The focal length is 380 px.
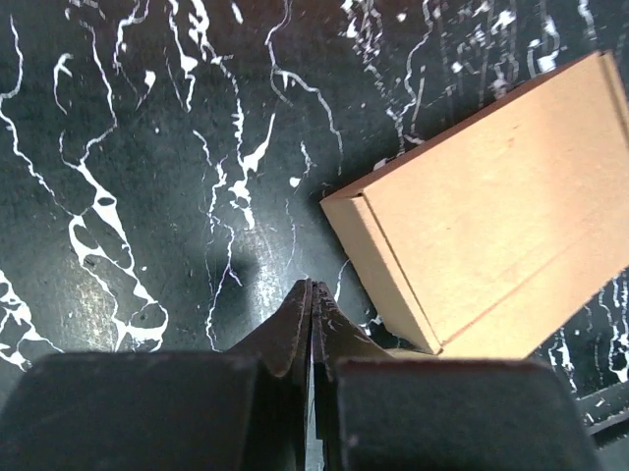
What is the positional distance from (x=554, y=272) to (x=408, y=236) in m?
0.099

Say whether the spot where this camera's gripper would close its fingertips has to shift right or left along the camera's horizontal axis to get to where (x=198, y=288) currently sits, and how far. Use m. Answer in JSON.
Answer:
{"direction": "left", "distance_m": 0.060}

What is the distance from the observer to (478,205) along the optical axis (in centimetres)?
19.6

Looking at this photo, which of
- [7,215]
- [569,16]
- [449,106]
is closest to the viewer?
[7,215]

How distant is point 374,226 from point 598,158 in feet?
0.491

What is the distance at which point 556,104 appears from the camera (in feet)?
0.690

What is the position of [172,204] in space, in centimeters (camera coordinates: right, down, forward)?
(-7.4, -1.8, 19.7)

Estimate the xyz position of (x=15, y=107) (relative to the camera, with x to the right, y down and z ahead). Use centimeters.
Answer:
(-13.8, -6.1, 17.4)

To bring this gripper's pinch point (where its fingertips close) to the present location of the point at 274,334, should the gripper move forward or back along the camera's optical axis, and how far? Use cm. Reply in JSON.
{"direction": "back", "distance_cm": 6.1}

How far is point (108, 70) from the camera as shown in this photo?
186 millimetres

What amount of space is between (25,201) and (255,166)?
110mm

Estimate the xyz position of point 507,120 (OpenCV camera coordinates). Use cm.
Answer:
(10.1, -6.3, 20.0)

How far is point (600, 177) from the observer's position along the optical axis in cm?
22.3

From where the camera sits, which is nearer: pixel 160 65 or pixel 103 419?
pixel 103 419

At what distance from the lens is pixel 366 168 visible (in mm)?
231

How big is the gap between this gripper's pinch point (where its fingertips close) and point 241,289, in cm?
7.2

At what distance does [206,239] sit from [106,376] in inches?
6.92

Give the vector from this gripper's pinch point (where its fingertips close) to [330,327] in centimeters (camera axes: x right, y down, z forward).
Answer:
(0.6, 0.2, -5.6)

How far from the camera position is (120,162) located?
189 mm

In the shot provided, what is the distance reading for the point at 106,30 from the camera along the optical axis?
0.607 feet

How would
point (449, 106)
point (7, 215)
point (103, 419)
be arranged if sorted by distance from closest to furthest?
point (103, 419) < point (7, 215) < point (449, 106)

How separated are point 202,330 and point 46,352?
72mm

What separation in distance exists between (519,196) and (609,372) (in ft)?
0.680

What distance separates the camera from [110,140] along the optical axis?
0.187 m

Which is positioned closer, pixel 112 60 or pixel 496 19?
pixel 112 60

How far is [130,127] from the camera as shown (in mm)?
189

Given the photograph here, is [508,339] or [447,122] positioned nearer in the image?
[508,339]
